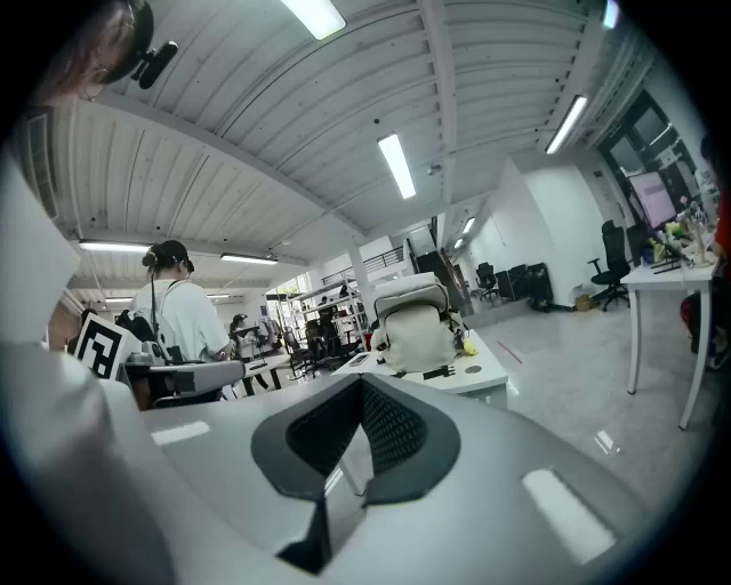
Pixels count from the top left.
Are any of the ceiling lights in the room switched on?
Yes, several of the ceiling lights are glowing.
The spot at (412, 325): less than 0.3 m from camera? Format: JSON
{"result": false}
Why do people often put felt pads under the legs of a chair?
Felt pads help keep the chair legs from scratching the floor and making noise.
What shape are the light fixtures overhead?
Long, narrow rectangles
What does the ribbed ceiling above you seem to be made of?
It seems to be made of white-painted corrugated metal.
